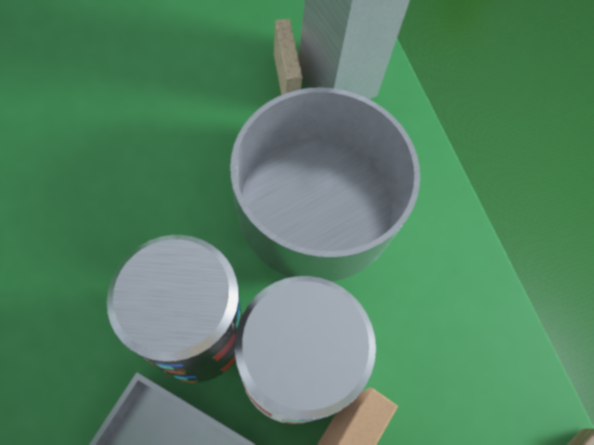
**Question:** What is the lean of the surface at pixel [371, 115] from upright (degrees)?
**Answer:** Around 0°

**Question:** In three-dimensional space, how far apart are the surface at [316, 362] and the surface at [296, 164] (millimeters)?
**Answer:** Around 201 millimetres

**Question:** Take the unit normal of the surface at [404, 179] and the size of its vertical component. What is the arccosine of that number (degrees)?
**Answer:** Around 89°

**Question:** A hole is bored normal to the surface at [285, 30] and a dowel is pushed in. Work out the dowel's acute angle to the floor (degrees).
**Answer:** Around 90°

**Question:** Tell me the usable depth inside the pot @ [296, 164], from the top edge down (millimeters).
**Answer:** Around 63 millimetres

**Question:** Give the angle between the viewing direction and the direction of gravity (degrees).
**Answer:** Around 22°

